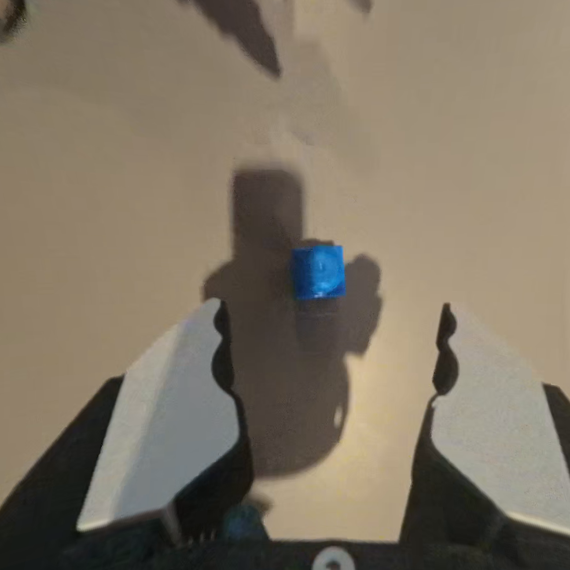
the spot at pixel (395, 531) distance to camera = 23.7 cm
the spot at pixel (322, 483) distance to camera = 24.4 cm
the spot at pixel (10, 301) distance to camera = 26.7 cm
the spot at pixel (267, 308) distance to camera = 25.7 cm
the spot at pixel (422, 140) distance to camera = 25.9 cm
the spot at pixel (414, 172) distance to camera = 25.8 cm
